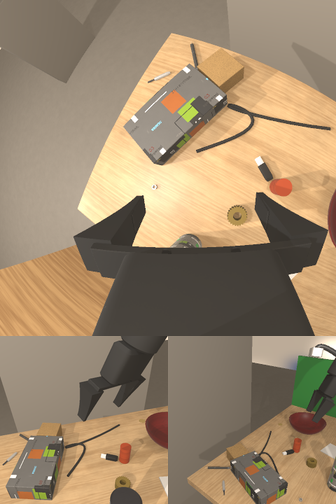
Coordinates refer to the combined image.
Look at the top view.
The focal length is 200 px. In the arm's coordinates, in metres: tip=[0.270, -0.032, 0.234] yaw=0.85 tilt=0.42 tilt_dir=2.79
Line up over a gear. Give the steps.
Gear: at (237, 220)
Where the gripper would land: (218, 191)
Offset right in the image: about 0.035 m
Offset up in the image: about -0.055 m
Image right, in the arm's axes = (cos(yaw), sin(yaw)) = (cos(0.85), sin(0.85)) = (0.660, 0.751)
Image up, in the arm's axes = (-sin(yaw), cos(yaw)) = (-0.751, 0.660)
Move = offset right * image right + offset up * image up = 0.035 * (0.660, 0.751) + (-0.055) * (-0.751, 0.660) = (0.064, -0.010) m
New position = tip + move = (0.270, -0.032) + (0.064, -0.010) = (0.334, -0.042) m
Distance to move = sqrt(0.064^2 + (-0.010)^2) = 0.065 m
Already lined up (within 0.02 m)? 0.065 >= 0.02, so no
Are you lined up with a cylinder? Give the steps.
Cylinder: at (280, 187)
Where the gripper would land: (218, 191)
Offset right in the image: about 0.112 m
Offset up in the image: about 0.004 m
Image right, in the arm's axes = (cos(yaw), sin(yaw)) = (cos(0.85), sin(0.85)) = (0.660, 0.751)
Image up, in the arm's axes = (-sin(yaw), cos(yaw)) = (-0.751, 0.660)
Move = offset right * image right + offset up * image up = 0.112 * (0.660, 0.751) + 0.004 * (-0.751, 0.660) = (0.071, 0.087) m
New position = tip + move = (0.270, -0.032) + (0.071, 0.087) = (0.341, 0.055) m
Distance to move = sqrt(0.071^2 + 0.087^2) = 0.112 m
Lined up (within 0.02 m)? 0.112 >= 0.02, so no
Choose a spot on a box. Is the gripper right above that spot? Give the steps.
Box: at (176, 114)
Where the gripper would land: (218, 191)
Offset right in the image: about -0.069 m
Offset up in the image: about 0.145 m
Image right, in the arm's axes = (cos(yaw), sin(yaw)) = (cos(0.85), sin(0.85)) = (0.660, 0.751)
Image up, in the arm's axes = (-sin(yaw), cos(yaw)) = (-0.751, 0.660)
Move = offset right * image right + offset up * image up = -0.069 * (0.660, 0.751) + 0.145 * (-0.751, 0.660) = (-0.154, 0.044) m
New position = tip + move = (0.270, -0.032) + (-0.154, 0.044) = (0.116, 0.012) m
Distance to move = sqrt((-0.154)^2 + 0.044^2) = 0.160 m
Lined up (within 0.02 m)? 0.160 >= 0.02, so no
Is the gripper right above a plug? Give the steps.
Plug: at (264, 169)
Where the gripper would land: (218, 191)
Offset right in the image: about 0.090 m
Offset up in the image: about 0.038 m
Image right, in the arm's axes = (cos(yaw), sin(yaw)) = (cos(0.85), sin(0.85)) = (0.660, 0.751)
Image up, in the arm's axes = (-sin(yaw), cos(yaw)) = (-0.751, 0.660)
Move = offset right * image right + offset up * image up = 0.090 * (0.660, 0.751) + 0.038 * (-0.751, 0.660) = (0.031, 0.093) m
New position = tip + move = (0.270, -0.032) + (0.031, 0.093) = (0.301, 0.061) m
Distance to move = sqrt(0.031^2 + 0.093^2) = 0.098 m
Lined up (within 0.02 m)? 0.098 >= 0.02, so no
